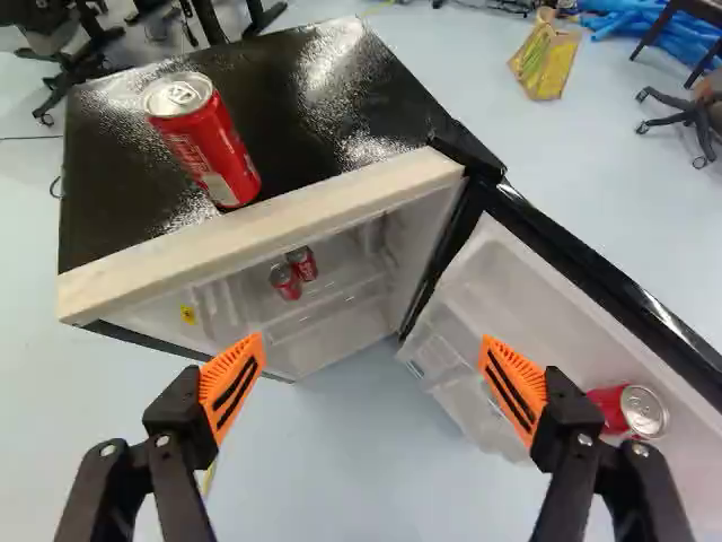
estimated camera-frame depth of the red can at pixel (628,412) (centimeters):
27.2
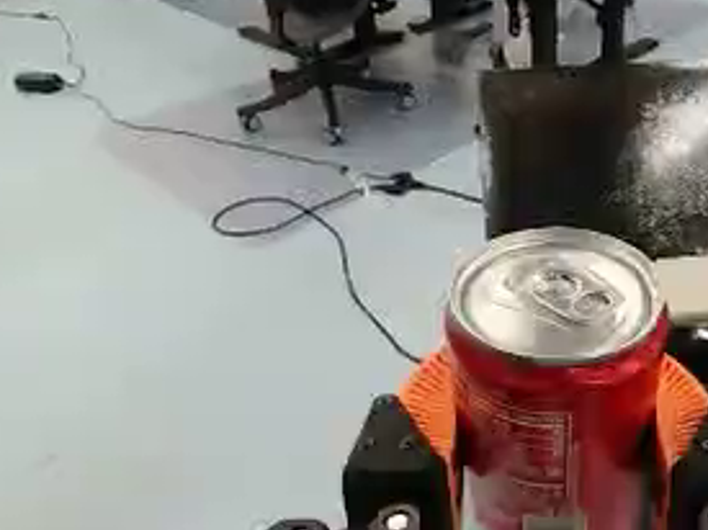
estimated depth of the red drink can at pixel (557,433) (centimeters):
14.9
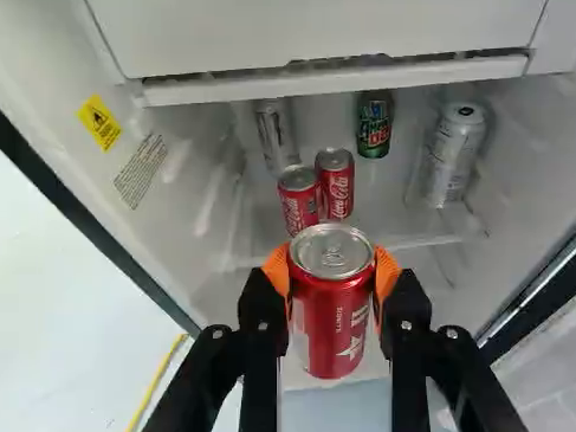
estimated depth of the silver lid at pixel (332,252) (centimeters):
17.0
